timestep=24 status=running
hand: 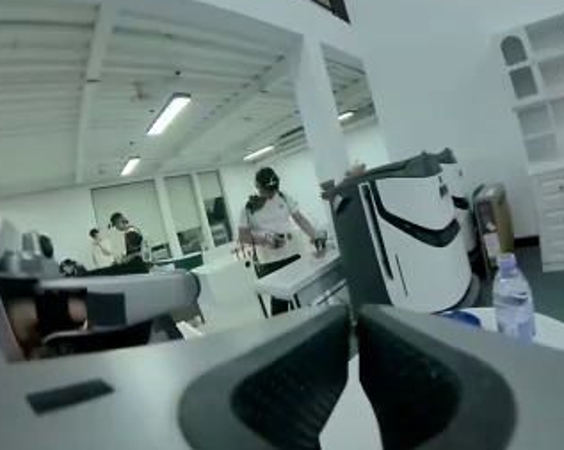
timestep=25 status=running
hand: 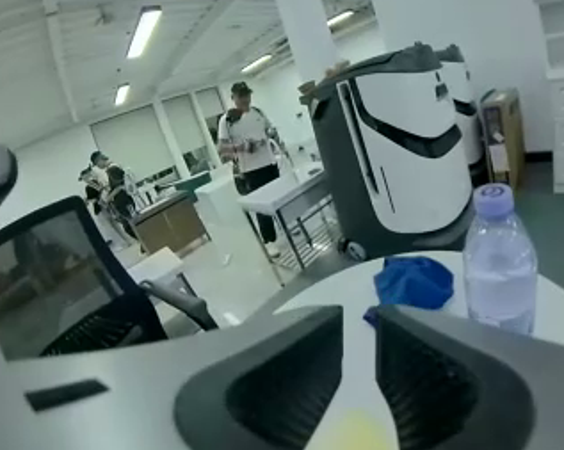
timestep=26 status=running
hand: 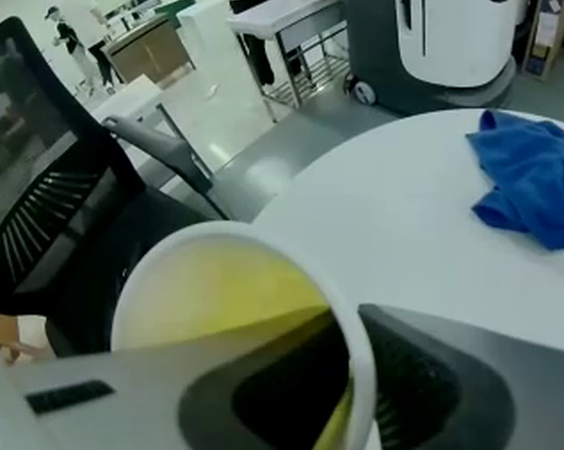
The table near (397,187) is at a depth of 0.23 m.
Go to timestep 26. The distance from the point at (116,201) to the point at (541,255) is 0.81 m.
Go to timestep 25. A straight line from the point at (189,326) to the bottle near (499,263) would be 1.53 m long.
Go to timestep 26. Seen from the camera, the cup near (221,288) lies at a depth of 0.13 m.
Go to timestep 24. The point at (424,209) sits 1.20 m from the camera.
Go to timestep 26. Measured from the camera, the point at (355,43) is 0.98 m away.
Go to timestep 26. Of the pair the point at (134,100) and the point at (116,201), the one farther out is the point at (134,100).
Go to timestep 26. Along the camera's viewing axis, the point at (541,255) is 0.15 m out.
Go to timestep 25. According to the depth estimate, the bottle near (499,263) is 0.16 m from the camera.
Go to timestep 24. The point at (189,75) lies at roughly 2.67 m from the camera.
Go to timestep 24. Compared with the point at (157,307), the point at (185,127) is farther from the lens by 4.09 m.
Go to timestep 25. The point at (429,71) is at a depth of 0.88 m.
